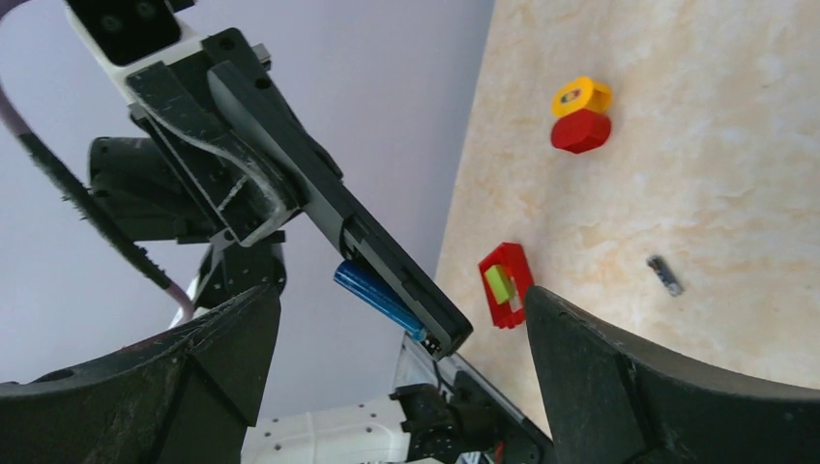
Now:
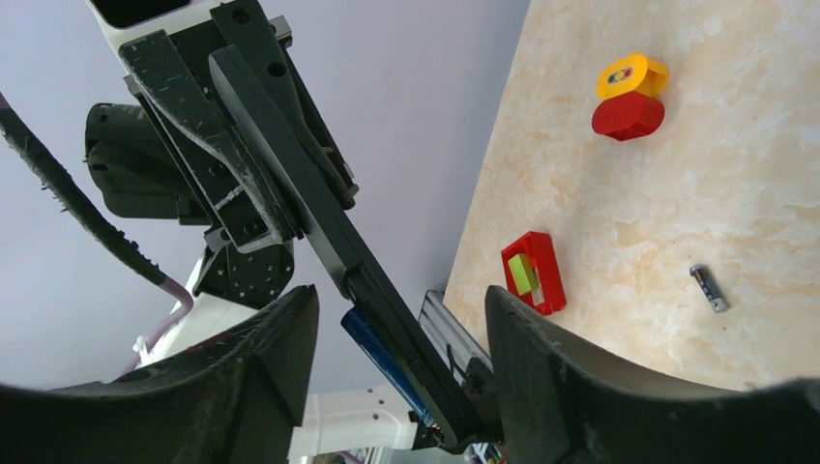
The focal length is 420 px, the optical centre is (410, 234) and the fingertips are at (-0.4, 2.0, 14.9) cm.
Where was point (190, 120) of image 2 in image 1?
[194, 130]
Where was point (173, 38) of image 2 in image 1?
[171, 67]
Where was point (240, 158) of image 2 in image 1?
[242, 151]
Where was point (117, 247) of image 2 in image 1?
[128, 252]
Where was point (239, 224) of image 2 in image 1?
[241, 223]
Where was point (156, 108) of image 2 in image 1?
[160, 126]
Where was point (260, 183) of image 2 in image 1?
[262, 166]
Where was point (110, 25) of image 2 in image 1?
[114, 64]
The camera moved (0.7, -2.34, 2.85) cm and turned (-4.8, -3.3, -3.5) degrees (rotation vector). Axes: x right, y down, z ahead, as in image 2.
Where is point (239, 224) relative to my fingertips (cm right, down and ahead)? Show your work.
Match in image 1: (241, 223)
Lens distortion: small
Corrected for the turn = (241, 223) rotated by (4.8, 3.3, 3.5) degrees = (270, 179)
Parallax in y = 179 − 224 = -45 px
Pixels from centre = 179 − 234 = -55 px
Depth = (focal length × move down − pixels from centre × move ahead) / parallax = (420 × (-2.34) − (-55) × 2.85) / (-45) = (-982.8 − (-156.75)) / (-45) = -826.05 / (-45) = 18.4 cm
Right of the camera = (x − centre x) × depth / focal length = (239 − 410) × 18.4 / 420 = -7.5 cm
Down from the camera = (y − centre y) × depth / focal length = (224 − 234) × 18.4 / 420 = -0.4 cm
Offset = (right, down, depth) − fingertips = (-7.5, -0.4, 18.4) − (-0.4, 2.0, 14.9) = (-7.1, -2.4, 3.5) cm
Between the fingers? no
